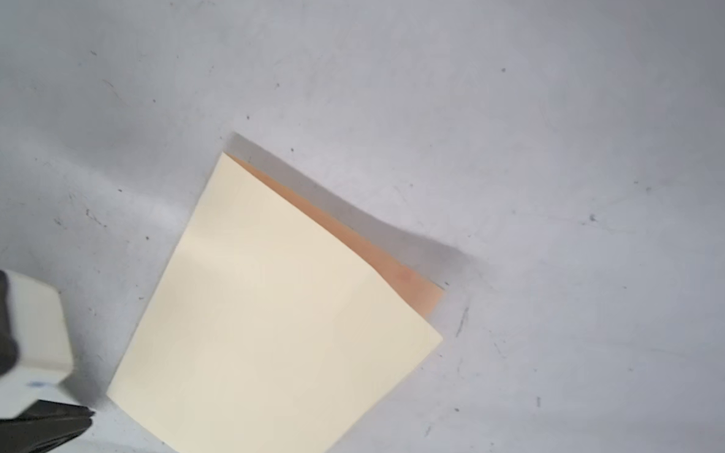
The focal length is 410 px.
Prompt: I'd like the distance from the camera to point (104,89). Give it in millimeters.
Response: Point (104,89) sits about 151 millimeters away.

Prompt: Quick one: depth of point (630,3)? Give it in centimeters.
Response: It's 14.9 centimeters away.

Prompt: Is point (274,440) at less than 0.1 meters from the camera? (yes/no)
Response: No.

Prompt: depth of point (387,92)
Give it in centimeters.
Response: Estimated at 15.4 centimeters.

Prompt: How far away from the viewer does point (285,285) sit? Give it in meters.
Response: It's roughly 0.174 meters from the lens.

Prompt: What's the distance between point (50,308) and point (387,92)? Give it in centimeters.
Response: 12.8 centimeters

